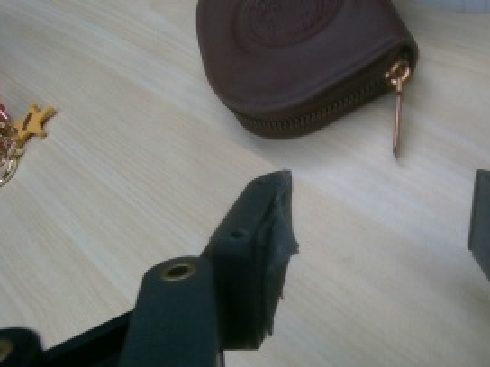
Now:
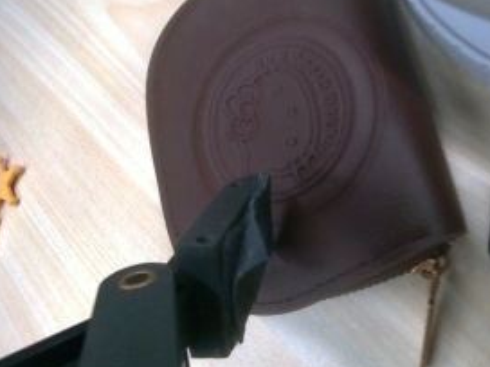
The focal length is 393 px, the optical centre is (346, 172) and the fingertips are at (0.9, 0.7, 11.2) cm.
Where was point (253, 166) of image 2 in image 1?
[277, 31]
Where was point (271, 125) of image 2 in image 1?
[289, 8]
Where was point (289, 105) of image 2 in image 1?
out of view
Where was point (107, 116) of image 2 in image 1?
[142, 64]
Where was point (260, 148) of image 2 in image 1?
[282, 20]
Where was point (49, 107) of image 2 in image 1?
[88, 68]
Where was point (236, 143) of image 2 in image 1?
[265, 21]
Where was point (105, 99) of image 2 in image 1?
[142, 55]
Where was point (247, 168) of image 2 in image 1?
[273, 33]
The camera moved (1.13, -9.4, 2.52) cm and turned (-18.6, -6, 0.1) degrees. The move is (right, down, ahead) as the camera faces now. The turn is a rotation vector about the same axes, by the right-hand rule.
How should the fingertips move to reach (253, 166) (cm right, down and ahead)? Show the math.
Same point in image 1: (277, 31)
Lens distortion: small
Corrected for the turn = (277, 31) rotated by (18.6, 6, -0.1) degrees = (309, -135)
Parallax in y = -135 - 166 = -301 px
Pixels from centre = -135 - 172 = -307 px
Depth = (focal length * move down - pixels from centre * move ahead) / parallax = (393 * (-9.4) - (-307) * 2.52) / (-301) = (-3694.2 - (-773.64)) / (-301) = -2920.56 / (-301) = 9.7 cm
Right of the camera = (x - centre x) * depth / focal length = (253 - 346) * 9.7 / 393 = -2.3 cm
Down from the camera = (y - centre y) * depth / focal length = (166 - 172) * 9.7 / 393 = -0.1 cm
From the fingertips = (right, down, depth) - fingertips = (-2.3, -0.1, 9.7) - (0.9, 0.7, 11.2) = (-3.2, -0.8, -1.5) cm
Between the fingers? maybe
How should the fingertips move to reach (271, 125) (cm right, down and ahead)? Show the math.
Same point in image 1: (289, 8)
Lens distortion: small
Corrected for the turn = (289, 8) rotated by (18.6, 6, -0.1) degrees = (322, -169)
Parallax in y = -169 - 125 = -294 px
Pixels from centre = -169 - 172 = -341 px
Depth = (focal length * move down - pixels from centre * move ahead) / parallax = (393 * (-9.4) - (-341) * 2.52) / (-294) = (-3694.2 - (-859.32)) / (-294) = -2834.88 / (-294) = 9.6 cm
Right of the camera = (x - centre x) * depth / focal length = (271 - 346) * 9.6 / 393 = -1.8 cm
Down from the camera = (y - centre y) * depth / focal length = (125 - 172) * 9.6 / 393 = -1.1 cm
From the fingertips = (right, down, depth) - fingertips = (-1.8, -1.1, 9.6) - (0.9, 0.7, 11.2) = (-2.7, -1.8, -1.6) cm
Between the fingers? no
